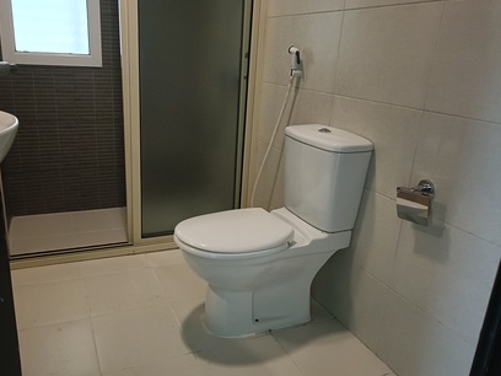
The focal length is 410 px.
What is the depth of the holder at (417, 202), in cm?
122.6
